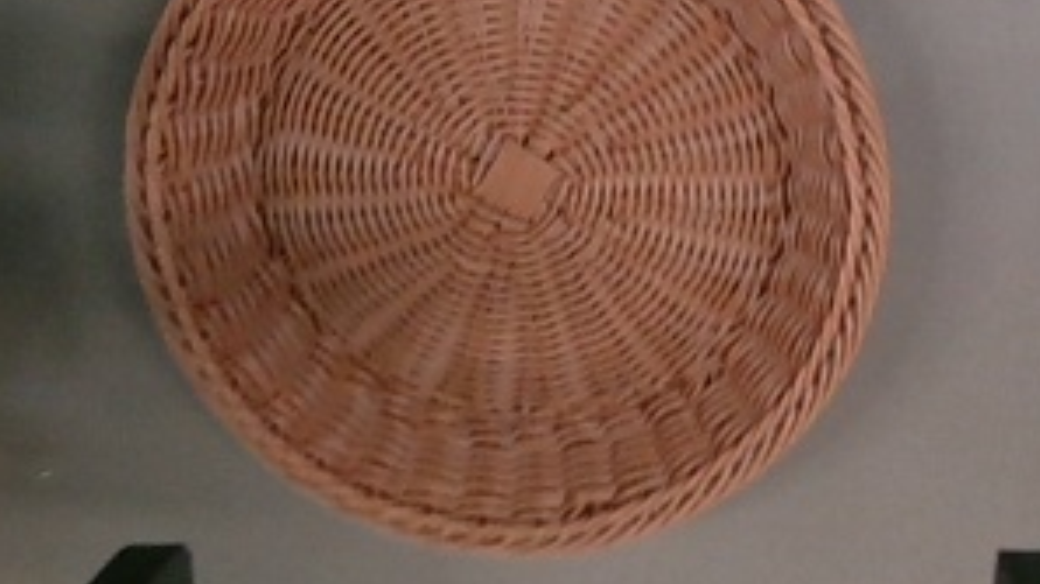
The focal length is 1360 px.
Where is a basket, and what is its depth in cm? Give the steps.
Pixel: (512, 194)
Endpoints: (127, 183), (887, 183)
Size in pixels = 887 - 127 = 760 px
Physical size ≈ 29.0 cm
Distance from the camera = focal length * physical size / size in pixels = 1360 * 29.0 / 760 = 51.9 cm
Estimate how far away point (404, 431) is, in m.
0.573
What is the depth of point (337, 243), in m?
0.567
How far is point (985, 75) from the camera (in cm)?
56.0
